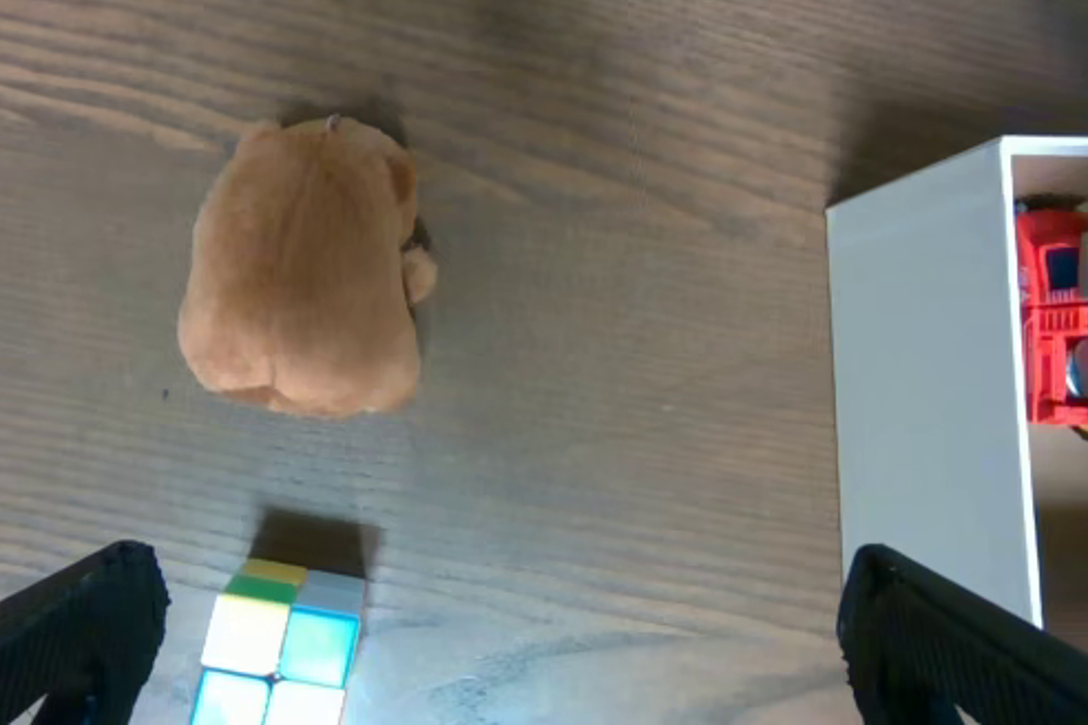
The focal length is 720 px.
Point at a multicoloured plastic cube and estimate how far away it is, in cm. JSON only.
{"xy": [281, 635], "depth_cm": 25.2}
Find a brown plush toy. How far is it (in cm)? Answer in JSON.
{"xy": [297, 334], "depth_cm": 22.8}
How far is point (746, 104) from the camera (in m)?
0.338
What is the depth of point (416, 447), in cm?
30.9
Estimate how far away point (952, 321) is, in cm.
26.1
